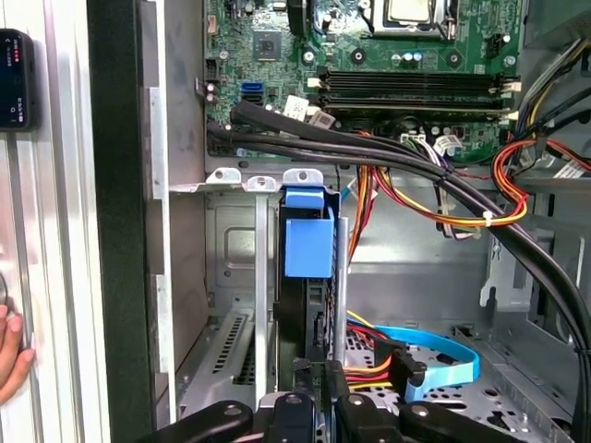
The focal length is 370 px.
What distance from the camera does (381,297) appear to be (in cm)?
32.8

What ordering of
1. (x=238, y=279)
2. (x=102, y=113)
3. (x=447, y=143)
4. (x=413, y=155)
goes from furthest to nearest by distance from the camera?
(x=238, y=279), (x=447, y=143), (x=413, y=155), (x=102, y=113)

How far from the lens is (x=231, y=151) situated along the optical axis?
0.297 meters

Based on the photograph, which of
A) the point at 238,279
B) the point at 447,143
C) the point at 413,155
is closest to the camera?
the point at 413,155

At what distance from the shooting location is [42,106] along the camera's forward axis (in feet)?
1.003

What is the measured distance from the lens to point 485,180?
30.1 cm

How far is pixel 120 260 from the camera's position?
146mm

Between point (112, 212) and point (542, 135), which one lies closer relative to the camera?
point (112, 212)

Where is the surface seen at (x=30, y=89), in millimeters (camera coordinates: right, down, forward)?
(-218, -113, 296)

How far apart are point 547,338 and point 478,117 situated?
0.168 meters

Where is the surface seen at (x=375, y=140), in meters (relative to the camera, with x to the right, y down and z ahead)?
(0.050, -0.054, 0.231)

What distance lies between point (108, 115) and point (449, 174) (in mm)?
197

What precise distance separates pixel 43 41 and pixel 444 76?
327 mm

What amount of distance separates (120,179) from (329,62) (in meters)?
0.204

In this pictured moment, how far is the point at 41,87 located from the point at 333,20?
24.8 cm

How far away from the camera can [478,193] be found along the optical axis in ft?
0.751

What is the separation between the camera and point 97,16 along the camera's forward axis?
0.135 metres

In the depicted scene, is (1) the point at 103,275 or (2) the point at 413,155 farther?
(2) the point at 413,155

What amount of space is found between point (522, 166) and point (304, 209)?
21.9cm

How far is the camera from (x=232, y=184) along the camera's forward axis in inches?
6.27

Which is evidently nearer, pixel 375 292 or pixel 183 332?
pixel 183 332

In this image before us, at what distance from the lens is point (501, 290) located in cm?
26.5

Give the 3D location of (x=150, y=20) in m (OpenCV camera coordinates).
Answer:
(-0.056, -0.080, 0.140)
